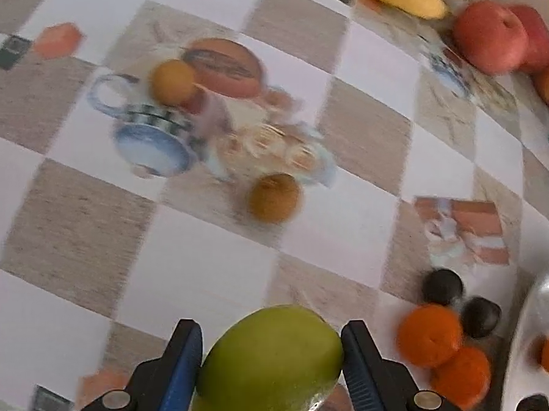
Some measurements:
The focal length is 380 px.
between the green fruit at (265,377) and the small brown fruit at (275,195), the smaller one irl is the small brown fruit.
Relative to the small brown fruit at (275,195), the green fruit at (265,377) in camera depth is closer.
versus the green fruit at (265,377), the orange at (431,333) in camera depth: farther
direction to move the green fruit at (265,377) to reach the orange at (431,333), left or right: right
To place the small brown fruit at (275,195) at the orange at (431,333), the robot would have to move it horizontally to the right in the image.
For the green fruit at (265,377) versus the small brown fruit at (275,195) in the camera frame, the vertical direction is down.
